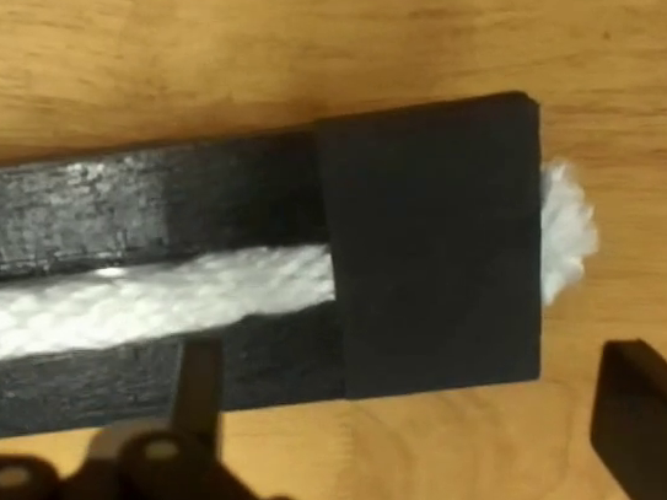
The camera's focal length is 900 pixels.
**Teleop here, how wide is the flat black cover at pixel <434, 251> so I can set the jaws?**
About 4.8 cm across.

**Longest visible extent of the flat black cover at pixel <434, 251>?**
Around 6.9 cm long.

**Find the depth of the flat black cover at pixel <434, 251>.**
The camera is 21.2 cm from the flat black cover at pixel <434, 251>.

